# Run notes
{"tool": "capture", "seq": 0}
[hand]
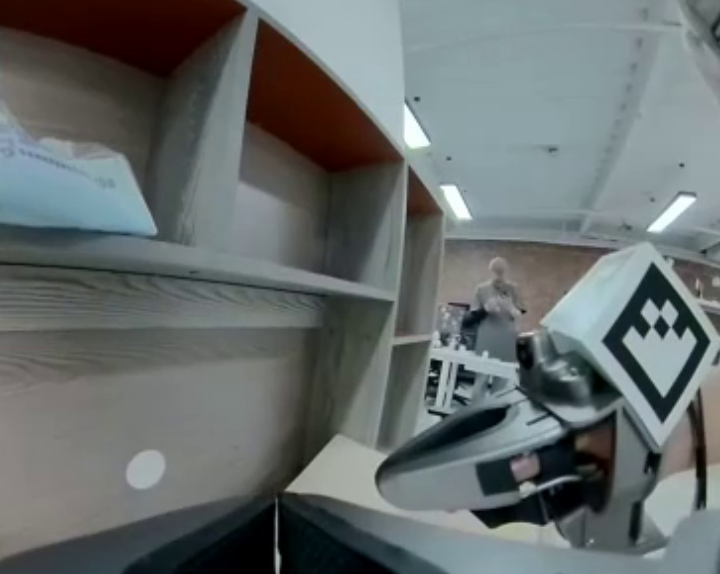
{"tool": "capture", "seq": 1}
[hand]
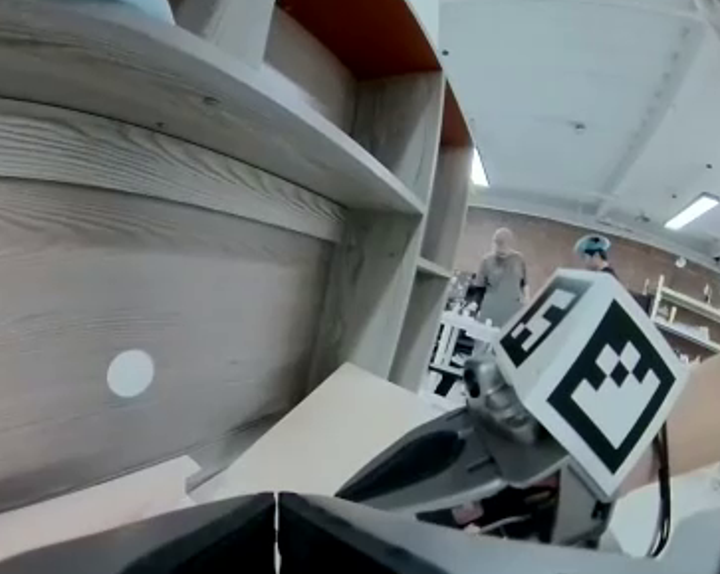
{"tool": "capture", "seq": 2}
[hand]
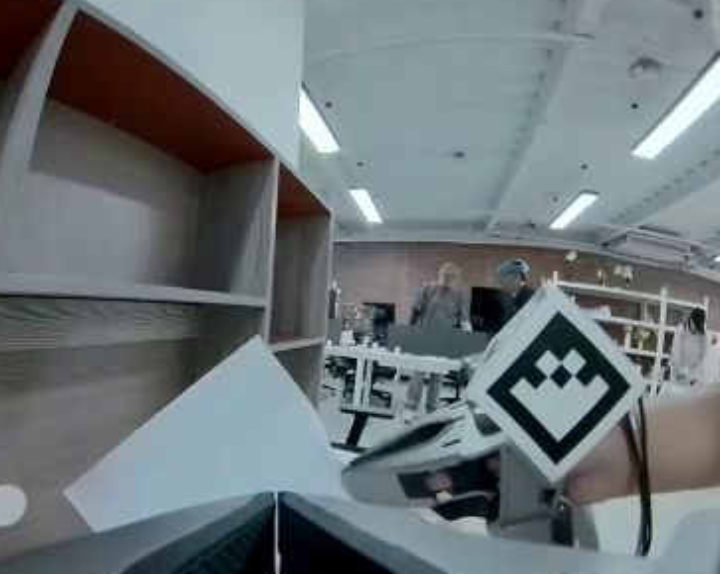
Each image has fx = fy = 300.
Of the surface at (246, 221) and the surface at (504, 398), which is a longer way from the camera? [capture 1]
The surface at (246, 221).
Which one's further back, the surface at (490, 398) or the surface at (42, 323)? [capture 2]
The surface at (42, 323).
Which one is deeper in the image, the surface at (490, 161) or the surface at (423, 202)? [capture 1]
The surface at (490, 161).
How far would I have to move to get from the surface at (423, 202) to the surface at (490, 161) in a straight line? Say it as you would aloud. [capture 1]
Four hundred thirty-five centimetres.
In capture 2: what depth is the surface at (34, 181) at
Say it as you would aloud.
Nineteen centimetres.
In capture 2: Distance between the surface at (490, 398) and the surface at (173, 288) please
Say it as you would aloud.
Twenty-five centimetres.
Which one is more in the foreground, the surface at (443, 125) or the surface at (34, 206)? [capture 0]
The surface at (34, 206).
